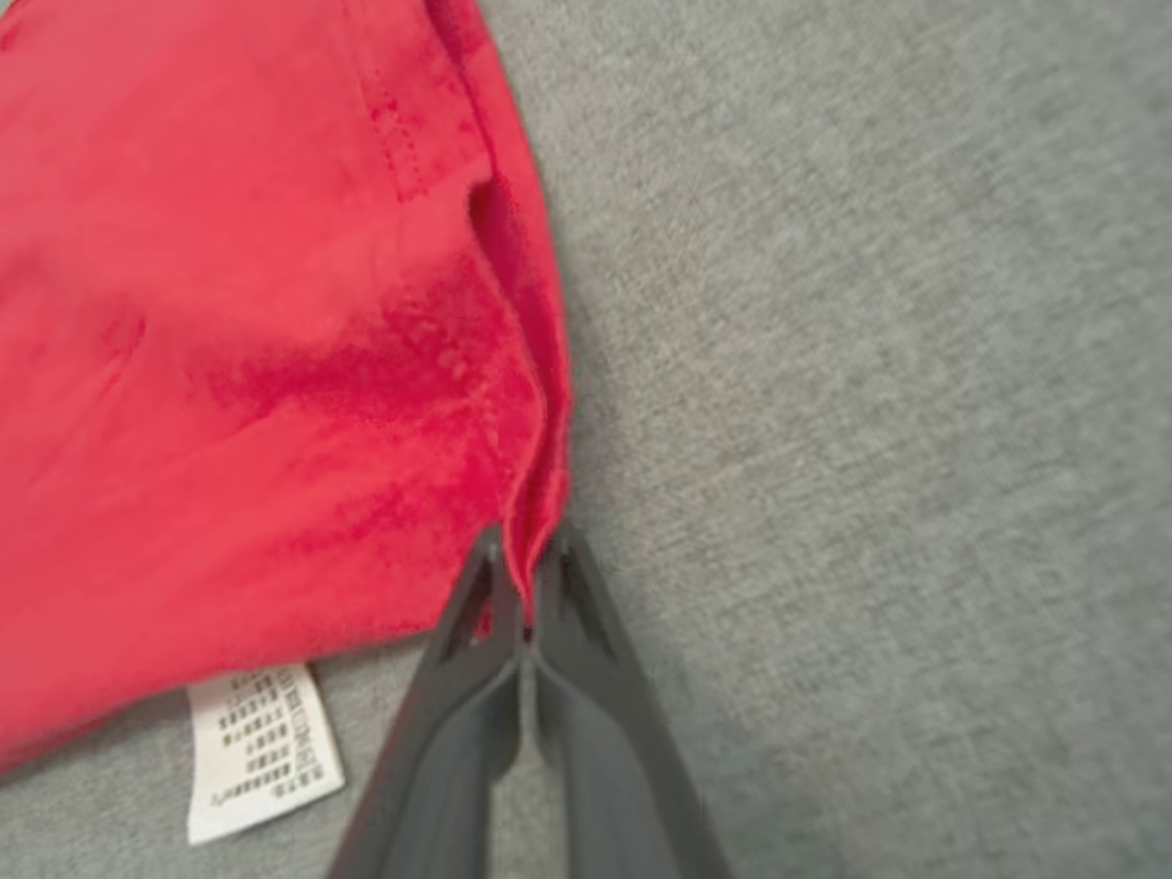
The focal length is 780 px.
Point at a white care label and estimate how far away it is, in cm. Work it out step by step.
Position in the image: (260, 744)
Opposite edges: (227, 676), (270, 819)
Size in pixels = √((270 - 227)² + (819 - 676)²) = 149 px
Actual size ≈ 2.2 cm
Depth = focal length · actual size / size in pixels = 780 · 2.2 / 149 = 11.5 cm
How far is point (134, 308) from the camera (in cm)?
14.1
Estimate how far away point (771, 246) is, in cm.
9.2
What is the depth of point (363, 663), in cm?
10.6
